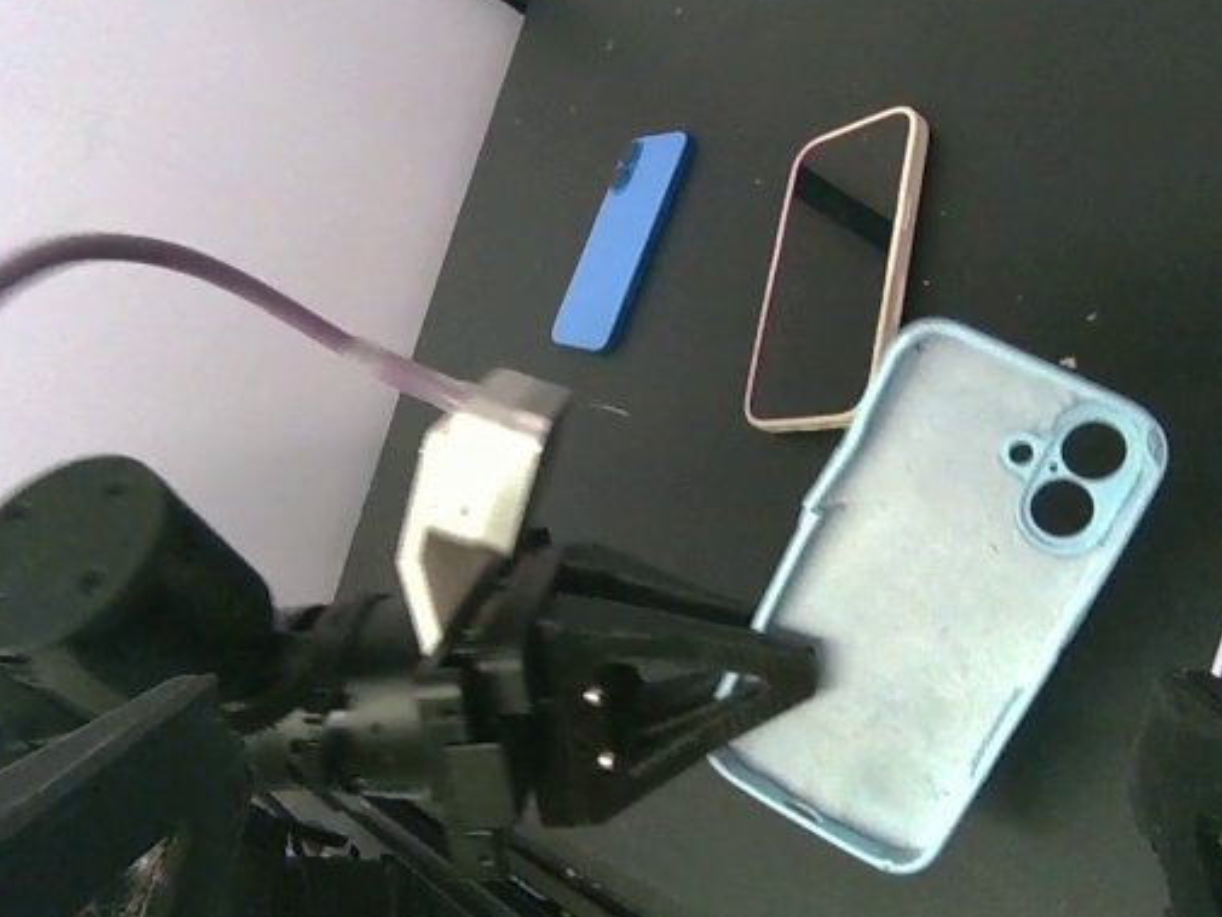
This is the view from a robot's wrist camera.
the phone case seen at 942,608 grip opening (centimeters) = 7.5
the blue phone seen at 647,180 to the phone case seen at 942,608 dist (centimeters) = 39.4
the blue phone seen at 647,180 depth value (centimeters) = 59.0
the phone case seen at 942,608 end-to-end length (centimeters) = 14.9
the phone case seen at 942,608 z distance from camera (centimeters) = 25.6
